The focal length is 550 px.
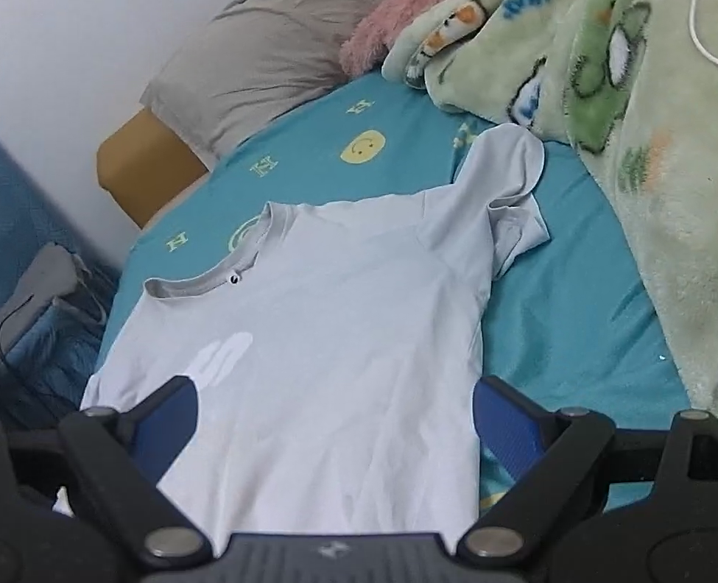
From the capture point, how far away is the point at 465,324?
0.406 metres

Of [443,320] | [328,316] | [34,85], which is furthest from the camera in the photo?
[34,85]

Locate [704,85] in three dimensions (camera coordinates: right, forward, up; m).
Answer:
(0.207, 0.262, 0.118)

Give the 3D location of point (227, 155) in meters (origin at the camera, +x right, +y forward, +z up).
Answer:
(-0.242, 0.971, 0.250)

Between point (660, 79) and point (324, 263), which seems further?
point (324, 263)

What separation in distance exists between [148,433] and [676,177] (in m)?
0.288

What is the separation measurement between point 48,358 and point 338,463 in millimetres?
941

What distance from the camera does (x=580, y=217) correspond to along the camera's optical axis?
1.430ft

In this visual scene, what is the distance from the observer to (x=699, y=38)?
275 mm

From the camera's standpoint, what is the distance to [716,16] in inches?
10.63

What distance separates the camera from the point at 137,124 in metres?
1.132

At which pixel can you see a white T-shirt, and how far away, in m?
(328, 329), 0.475 m

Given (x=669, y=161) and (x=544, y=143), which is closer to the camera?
(x=669, y=161)

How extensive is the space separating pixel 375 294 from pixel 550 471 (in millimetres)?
401

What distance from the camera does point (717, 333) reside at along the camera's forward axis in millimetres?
240

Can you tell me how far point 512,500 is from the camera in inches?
2.68

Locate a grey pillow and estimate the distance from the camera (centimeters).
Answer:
(298,27), 97.1 centimeters

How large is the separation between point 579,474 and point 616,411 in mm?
262

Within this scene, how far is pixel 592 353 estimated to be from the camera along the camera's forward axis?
1.141 feet
